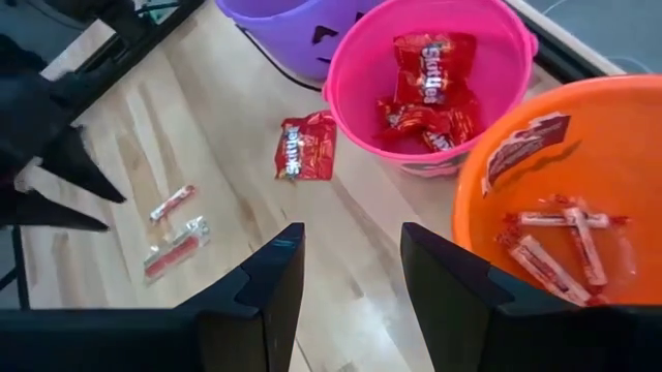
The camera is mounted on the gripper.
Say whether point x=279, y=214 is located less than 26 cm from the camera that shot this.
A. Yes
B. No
B
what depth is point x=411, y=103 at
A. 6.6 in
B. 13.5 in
B
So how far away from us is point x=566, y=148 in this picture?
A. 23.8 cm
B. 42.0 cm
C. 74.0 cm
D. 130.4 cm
A
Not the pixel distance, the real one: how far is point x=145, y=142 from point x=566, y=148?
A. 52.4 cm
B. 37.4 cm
A
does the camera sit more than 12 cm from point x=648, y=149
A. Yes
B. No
A
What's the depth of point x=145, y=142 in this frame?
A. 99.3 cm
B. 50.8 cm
B
